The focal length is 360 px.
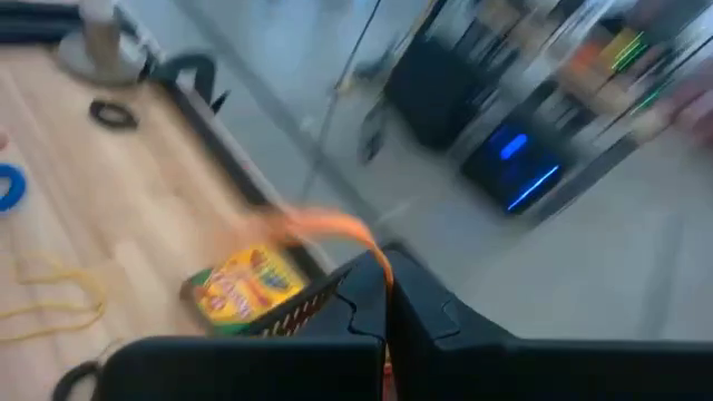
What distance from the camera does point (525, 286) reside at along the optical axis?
78.26 inches

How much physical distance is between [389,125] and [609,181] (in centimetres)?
253.2

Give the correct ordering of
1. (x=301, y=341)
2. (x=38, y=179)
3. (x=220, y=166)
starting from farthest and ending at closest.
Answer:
(x=220, y=166) → (x=38, y=179) → (x=301, y=341)

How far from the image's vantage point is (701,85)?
218.6 centimetres

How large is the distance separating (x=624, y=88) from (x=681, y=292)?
5.767ft

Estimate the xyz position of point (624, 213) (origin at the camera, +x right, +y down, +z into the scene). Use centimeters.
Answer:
(247.6, 9.7, 325.6)

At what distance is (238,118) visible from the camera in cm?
187.1

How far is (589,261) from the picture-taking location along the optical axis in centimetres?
249.0

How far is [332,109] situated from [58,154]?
2.04 meters

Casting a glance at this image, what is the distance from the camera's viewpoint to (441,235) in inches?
77.53

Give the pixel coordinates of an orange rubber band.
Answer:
(329, 226)

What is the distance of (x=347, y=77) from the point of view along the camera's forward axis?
2.75 meters

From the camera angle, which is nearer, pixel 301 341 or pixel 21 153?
pixel 301 341

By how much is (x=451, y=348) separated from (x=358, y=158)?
81.56 inches

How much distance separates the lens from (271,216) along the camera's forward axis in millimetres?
451

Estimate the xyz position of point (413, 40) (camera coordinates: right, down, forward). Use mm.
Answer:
(388, -1045, 2311)

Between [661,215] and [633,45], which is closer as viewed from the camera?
[633,45]

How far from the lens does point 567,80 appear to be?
2188mm
